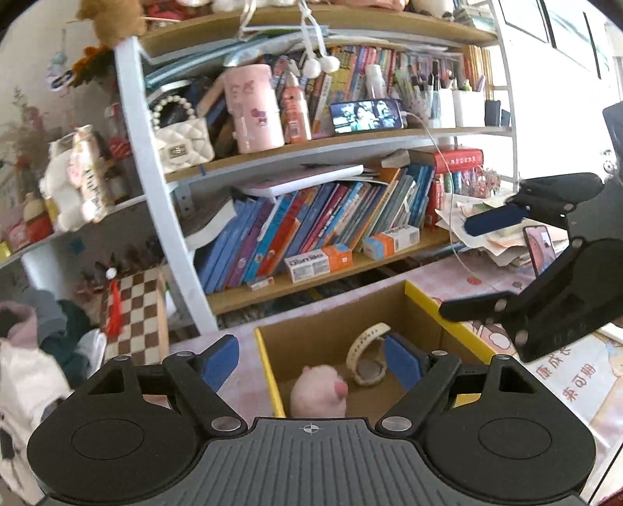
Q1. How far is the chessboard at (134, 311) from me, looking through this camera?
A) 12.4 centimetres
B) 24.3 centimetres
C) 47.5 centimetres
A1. C

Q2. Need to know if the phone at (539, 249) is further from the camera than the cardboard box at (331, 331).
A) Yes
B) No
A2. A

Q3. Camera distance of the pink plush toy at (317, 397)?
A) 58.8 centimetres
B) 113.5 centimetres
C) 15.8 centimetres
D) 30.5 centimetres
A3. D

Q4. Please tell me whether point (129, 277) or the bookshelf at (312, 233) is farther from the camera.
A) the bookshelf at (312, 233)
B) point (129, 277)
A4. A

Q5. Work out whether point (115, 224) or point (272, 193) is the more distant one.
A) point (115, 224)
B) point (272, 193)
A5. A

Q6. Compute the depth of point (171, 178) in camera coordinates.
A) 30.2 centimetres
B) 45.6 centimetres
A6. B

